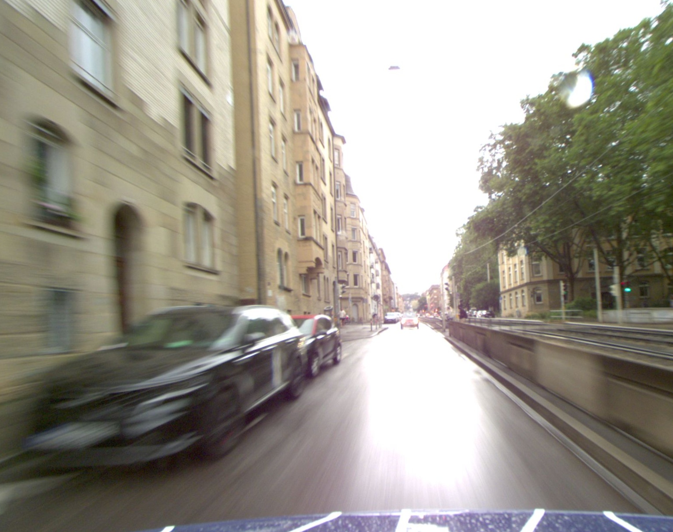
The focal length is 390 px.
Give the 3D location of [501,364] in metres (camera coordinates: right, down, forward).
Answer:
(3.81, 2.25, 8.39)

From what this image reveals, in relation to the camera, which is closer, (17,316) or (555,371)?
(555,371)

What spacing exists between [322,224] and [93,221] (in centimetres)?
1897

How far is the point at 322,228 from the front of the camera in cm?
2800

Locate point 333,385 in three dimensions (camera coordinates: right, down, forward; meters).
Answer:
(-0.02, 2.69, 8.73)

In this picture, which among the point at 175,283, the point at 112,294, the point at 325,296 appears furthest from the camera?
the point at 325,296

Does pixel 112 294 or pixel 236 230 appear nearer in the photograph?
pixel 112 294

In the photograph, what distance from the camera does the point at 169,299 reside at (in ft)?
39.0

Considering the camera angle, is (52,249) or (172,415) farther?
(52,249)

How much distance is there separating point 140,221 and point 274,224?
10147 millimetres

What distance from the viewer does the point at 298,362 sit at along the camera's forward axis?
7351mm

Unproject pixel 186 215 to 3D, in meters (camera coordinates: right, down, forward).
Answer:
(-4.34, -1.45, 13.22)

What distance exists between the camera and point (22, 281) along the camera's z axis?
791 cm

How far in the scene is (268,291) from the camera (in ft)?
63.9

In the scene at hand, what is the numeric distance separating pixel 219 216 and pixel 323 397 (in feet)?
31.6

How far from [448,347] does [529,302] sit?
140 ft

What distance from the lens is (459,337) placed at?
1601cm

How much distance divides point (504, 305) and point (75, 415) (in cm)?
6812

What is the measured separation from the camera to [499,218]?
3595 cm

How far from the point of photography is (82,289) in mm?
9119

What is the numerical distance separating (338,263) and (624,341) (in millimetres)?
27313

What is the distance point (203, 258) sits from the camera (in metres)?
14.5

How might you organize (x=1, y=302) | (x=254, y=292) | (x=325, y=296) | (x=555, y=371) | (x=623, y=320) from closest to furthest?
(x=555, y=371) < (x=1, y=302) < (x=254, y=292) < (x=623, y=320) < (x=325, y=296)
